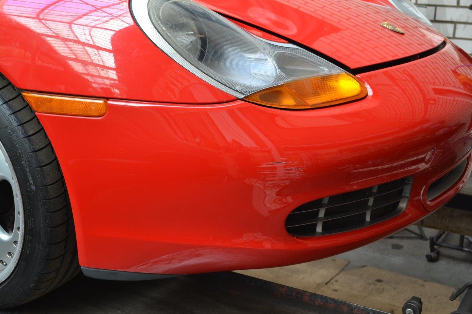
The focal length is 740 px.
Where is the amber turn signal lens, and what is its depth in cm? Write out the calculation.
Position in the image: (311, 92)
Endpoints: (244, 99), (364, 86)
Size in pixels = sqrt((364 - 244)^2 + (99 - 86)^2) = 121 px
Real size: about 29.1 cm
Depth = focal length * real size / size in pixels = 740 * 29.1 / 121 = 178.0 cm
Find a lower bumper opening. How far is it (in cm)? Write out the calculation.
Position in the image: (446, 181)
Endpoints: (426, 199), (467, 163)
Size in pixels = sqrt((467 - 426)^2 + (199 - 163)^2) = 55 px
Real size: about 15.6 cm
Depth = focal length * real size / size in pixels = 740 * 15.6 / 55 = 209.9 cm
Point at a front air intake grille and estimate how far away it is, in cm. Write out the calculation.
Position in the image: (349, 210)
Endpoints: (286, 228), (409, 191)
Size in pixels = sqrt((409 - 286)^2 + (228 - 191)^2) = 128 px
Real size: about 32.3 cm
Depth = focal length * real size / size in pixels = 740 * 32.3 / 128 = 186.7 cm
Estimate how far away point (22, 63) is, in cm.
176.9
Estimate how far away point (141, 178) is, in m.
1.73
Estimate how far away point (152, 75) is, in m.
1.70
